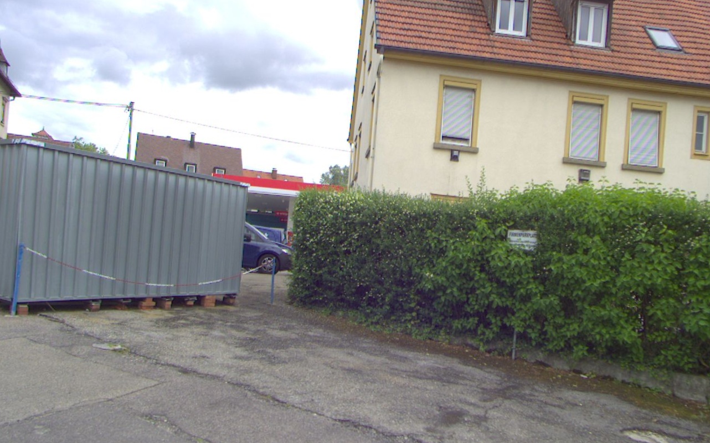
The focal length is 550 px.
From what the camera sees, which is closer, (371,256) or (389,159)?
(371,256)

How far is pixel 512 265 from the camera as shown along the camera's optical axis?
8253mm

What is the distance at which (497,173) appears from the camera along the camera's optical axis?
48.4 feet

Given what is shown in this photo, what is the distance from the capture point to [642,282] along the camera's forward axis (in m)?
7.10

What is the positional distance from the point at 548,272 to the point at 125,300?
6.54 m

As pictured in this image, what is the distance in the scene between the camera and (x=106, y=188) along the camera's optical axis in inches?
319

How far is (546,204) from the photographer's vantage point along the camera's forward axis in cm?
834

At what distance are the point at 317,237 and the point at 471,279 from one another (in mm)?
3367

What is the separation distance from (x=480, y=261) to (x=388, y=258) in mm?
1948

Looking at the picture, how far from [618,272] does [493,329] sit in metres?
2.14

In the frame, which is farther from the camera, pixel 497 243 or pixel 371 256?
pixel 371 256

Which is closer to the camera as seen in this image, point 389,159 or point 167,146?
point 389,159

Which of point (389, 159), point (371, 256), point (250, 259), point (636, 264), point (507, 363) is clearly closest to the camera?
point (636, 264)

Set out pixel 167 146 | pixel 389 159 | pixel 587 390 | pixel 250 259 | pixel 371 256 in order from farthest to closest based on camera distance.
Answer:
pixel 167 146, pixel 250 259, pixel 389 159, pixel 371 256, pixel 587 390

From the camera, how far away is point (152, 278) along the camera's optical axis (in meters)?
8.81

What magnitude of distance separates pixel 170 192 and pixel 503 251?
5.37 m

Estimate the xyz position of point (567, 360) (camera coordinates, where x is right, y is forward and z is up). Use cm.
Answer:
(311, 781, -195)

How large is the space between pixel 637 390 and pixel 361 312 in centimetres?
498

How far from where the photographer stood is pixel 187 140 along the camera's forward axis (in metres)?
69.3

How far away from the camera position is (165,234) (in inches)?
354

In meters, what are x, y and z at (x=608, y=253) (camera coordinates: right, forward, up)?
(3.52, 7.49, -0.43)

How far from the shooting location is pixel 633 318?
7391 millimetres

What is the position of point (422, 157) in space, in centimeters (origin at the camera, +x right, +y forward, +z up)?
(181, 1462, 161)
